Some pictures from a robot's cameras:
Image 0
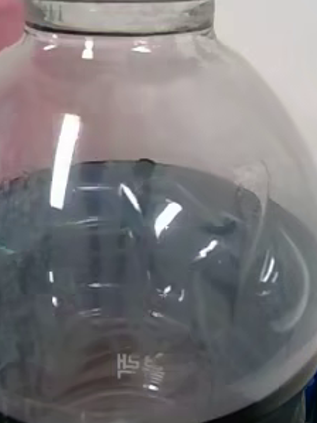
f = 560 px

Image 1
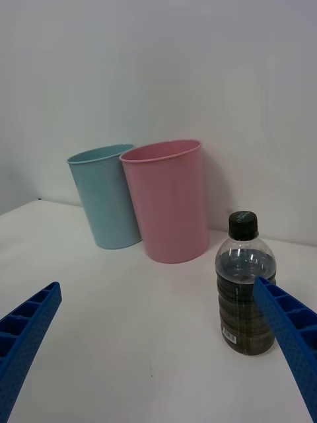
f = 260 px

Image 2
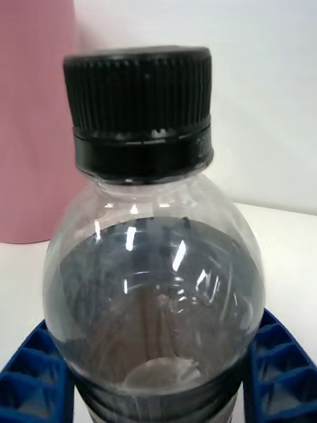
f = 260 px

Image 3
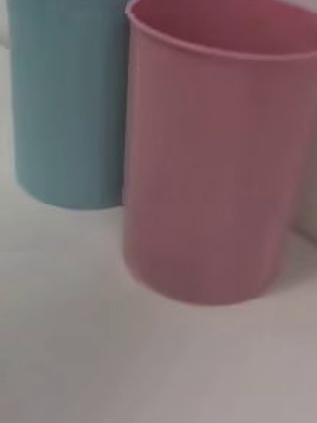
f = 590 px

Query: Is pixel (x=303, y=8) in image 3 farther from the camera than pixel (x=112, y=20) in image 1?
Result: no
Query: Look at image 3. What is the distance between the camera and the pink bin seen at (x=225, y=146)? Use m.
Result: around 0.411 meters
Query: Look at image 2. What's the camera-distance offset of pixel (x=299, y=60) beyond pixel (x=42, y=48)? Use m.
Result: around 0.047 meters
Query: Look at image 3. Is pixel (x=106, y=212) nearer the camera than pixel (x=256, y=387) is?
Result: no
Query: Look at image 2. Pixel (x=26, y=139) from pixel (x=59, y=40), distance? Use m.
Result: around 0.085 meters
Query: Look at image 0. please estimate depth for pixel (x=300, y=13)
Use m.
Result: around 0.307 meters
